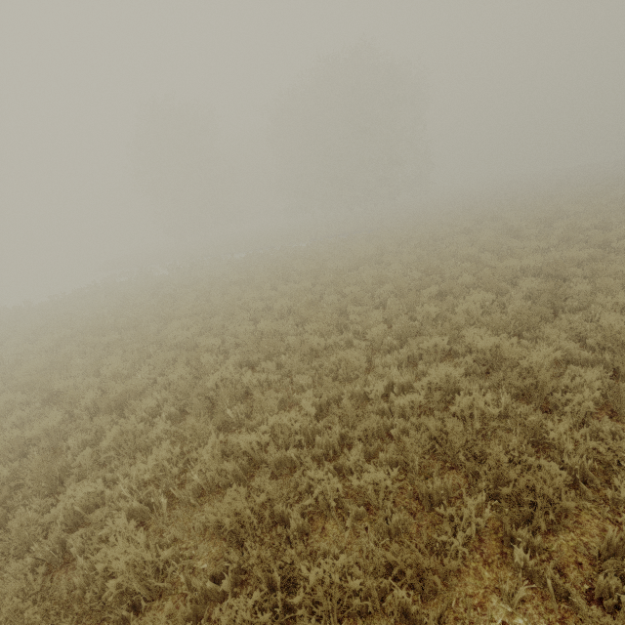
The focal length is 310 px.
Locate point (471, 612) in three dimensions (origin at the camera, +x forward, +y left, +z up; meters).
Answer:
(2.77, -1.41, -2.66)

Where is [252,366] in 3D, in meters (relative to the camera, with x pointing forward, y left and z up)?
(7.86, 1.51, -1.36)

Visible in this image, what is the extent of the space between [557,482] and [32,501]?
262 inches

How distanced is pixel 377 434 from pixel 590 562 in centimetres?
255

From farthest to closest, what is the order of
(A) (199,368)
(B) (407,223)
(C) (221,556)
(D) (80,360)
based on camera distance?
(B) (407,223), (D) (80,360), (A) (199,368), (C) (221,556)

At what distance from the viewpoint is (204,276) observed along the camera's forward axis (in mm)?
18062

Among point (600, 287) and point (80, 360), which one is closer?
point (600, 287)

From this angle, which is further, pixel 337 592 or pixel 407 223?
pixel 407 223

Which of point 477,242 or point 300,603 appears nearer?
point 300,603

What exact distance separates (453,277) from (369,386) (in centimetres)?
646

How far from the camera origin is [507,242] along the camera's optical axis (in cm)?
1252

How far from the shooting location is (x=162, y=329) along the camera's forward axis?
38.5 ft

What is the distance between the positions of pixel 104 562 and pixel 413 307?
7921 millimetres

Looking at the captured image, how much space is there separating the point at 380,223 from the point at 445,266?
17032 millimetres

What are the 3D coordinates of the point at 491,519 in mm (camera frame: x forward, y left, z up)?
(3461, -1985, -2287)

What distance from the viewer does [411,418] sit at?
4.56m

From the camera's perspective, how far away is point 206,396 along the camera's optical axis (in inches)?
259

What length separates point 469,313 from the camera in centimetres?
754

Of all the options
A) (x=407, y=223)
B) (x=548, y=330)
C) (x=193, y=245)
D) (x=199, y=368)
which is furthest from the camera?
(x=193, y=245)

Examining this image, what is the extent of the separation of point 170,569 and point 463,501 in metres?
3.37

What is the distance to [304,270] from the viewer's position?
15.0m
